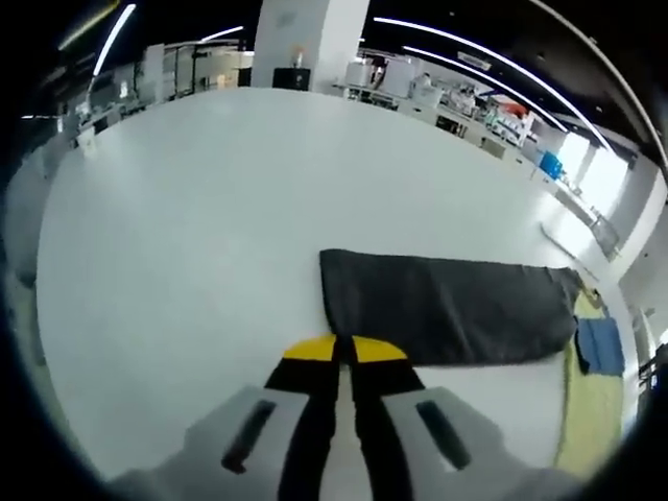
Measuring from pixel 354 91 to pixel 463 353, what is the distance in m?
2.793

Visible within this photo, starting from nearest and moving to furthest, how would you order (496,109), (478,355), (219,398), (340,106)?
(219,398)
(478,355)
(340,106)
(496,109)

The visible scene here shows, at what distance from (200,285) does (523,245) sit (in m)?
0.413

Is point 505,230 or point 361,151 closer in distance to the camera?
point 505,230

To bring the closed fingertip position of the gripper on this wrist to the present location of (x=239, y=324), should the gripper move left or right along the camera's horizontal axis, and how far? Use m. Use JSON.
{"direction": "left", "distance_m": 0.063}

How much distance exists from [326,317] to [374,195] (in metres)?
0.177

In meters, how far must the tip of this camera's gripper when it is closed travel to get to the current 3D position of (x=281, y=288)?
0.054

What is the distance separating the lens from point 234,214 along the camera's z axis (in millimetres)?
199

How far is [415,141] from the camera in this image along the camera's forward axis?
51.3 centimetres

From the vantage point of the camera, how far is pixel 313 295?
152 millimetres

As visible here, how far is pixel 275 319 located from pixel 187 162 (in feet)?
1.006

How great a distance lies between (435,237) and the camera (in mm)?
227

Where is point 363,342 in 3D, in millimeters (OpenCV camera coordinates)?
(11, 51, 110)

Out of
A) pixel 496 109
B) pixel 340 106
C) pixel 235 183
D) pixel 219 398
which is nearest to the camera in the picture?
pixel 219 398

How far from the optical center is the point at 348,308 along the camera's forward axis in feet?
0.478

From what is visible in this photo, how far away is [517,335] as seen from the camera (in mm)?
142

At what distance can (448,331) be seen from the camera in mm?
141

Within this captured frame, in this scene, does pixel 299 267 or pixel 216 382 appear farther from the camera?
pixel 299 267

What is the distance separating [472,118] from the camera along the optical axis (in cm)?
403.2

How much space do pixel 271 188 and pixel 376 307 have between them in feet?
0.597

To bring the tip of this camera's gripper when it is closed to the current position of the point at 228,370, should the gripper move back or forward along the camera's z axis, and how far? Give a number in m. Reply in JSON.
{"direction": "back", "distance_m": 0.023}

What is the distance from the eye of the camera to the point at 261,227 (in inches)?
7.62

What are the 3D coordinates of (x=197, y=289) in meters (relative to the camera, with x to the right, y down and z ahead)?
(-0.104, 0.030, 0.132)

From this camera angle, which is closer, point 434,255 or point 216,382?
point 216,382

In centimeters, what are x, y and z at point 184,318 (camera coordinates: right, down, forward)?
(-10.6, 4.7, 11.4)

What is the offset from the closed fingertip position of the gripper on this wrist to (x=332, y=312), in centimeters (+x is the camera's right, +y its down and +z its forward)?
(-0.4, -0.8, 1.7)
